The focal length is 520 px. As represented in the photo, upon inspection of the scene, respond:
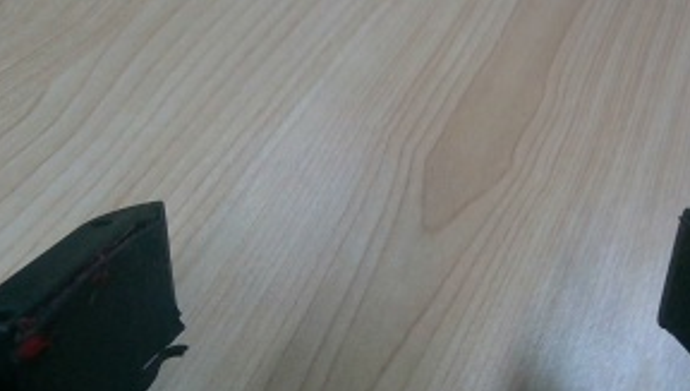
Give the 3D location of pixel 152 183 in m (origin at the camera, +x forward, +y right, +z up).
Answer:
(0.150, -0.054, 0.003)

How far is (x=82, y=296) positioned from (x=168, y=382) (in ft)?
0.186

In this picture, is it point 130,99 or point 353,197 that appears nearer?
point 353,197

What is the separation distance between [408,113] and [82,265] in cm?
11.1

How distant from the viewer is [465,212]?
0.462 ft

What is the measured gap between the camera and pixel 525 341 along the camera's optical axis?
0.393 ft

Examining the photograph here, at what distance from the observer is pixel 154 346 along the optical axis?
0.085 metres

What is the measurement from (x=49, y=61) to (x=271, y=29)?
75 mm

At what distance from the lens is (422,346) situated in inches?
4.73

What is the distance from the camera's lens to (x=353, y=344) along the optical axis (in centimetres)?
12.1

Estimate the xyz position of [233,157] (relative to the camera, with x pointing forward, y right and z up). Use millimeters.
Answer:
(154, -32, 11)

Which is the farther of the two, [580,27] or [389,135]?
[580,27]

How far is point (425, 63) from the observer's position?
6.86 inches

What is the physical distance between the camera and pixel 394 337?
122 millimetres

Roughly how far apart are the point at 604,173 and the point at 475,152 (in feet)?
0.123

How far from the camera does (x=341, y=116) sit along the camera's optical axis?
162 mm

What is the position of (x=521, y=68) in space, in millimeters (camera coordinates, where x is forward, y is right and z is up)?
(172, 59, 42)

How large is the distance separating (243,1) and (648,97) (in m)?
0.145

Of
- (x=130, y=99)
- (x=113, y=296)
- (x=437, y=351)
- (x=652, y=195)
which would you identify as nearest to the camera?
(x=113, y=296)

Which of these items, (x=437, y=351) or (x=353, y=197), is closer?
(x=437, y=351)

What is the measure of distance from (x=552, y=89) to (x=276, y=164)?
3.59 inches

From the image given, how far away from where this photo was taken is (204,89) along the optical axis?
170mm

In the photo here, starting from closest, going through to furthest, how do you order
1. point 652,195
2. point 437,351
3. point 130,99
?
point 437,351 < point 652,195 < point 130,99
